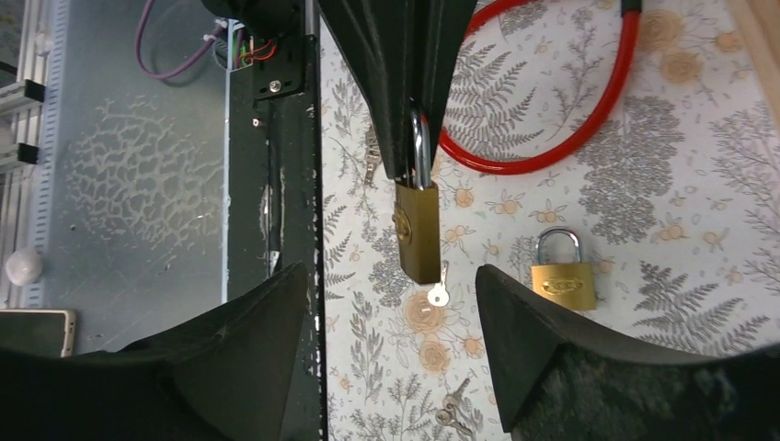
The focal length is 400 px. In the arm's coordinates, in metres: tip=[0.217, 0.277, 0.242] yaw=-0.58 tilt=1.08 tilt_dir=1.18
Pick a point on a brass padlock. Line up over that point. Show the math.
Brass padlock: at (561, 279)
Spot straight below the gripper: (481, 286)
Error right in the image: about 0.068 m
Error up in the image: about 0.004 m
Image right, in the arm's axes = (cos(yaw), sin(yaw)) = (cos(-0.58), sin(-0.58)) = (0.836, -0.548)
Image up, in the arm's axes = (-sin(yaw), cos(yaw)) = (0.548, 0.836)
Move = error right * image right + error up * image up = 0.068 * (0.836, -0.548) + 0.004 * (0.548, 0.836) = (0.059, -0.034) m
New position = tip + move = (0.217, 0.277) + (0.059, -0.034) = (0.276, 0.243) m
Distance to move = sqrt(0.059^2 + (-0.034)^2) = 0.068 m
Lined up before moving (within 0.02 m)? 0.068 >= 0.02, so no
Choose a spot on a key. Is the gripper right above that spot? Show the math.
Key: at (437, 294)
Spot straight below the gripper: (481, 286)
Error right in the image: about -0.042 m
Error up in the image: about -0.007 m
Image right, in the arm's axes = (cos(yaw), sin(yaw)) = (cos(-0.58), sin(-0.58)) = (0.836, -0.548)
Image up, in the arm's axes = (-sin(yaw), cos(yaw)) = (0.548, 0.836)
Move = error right * image right + error up * image up = -0.042 * (0.836, -0.548) + (-0.007) * (0.548, 0.836) = (-0.039, 0.017) m
New position = tip + move = (0.217, 0.277) + (-0.039, 0.017) = (0.178, 0.294) m
Distance to move = sqrt((-0.039)^2 + 0.017^2) = 0.043 m
Lined up (within 0.02 m)? 0.043 >= 0.02, so no
